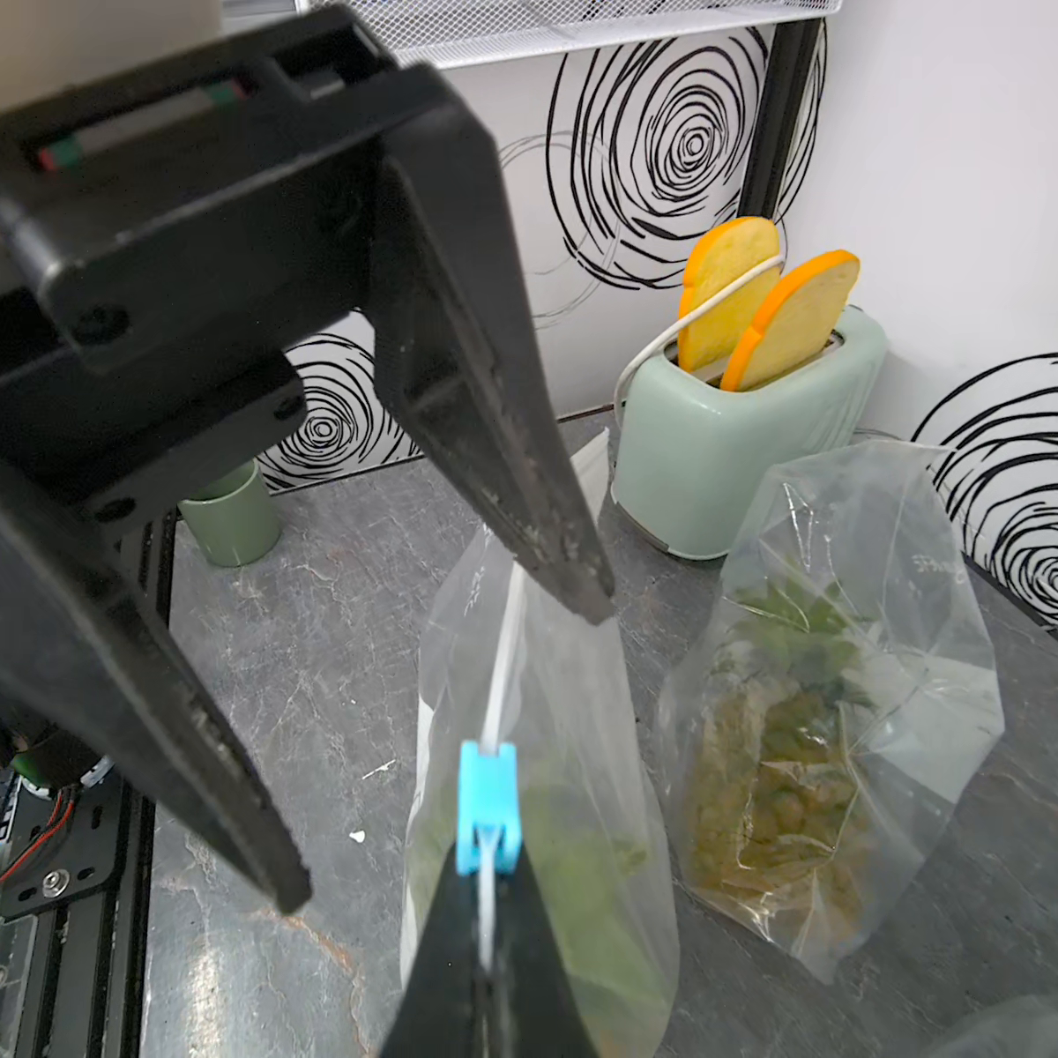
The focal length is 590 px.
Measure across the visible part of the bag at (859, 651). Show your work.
Actual span ≈ 21.7 cm
Edges: (733, 916), (935, 492)
Span in the image = √((935 − 733)² + (916 − 492)²) = 470 px
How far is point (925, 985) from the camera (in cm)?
33.3
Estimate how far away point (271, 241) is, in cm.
9.2
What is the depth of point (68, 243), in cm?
7.3
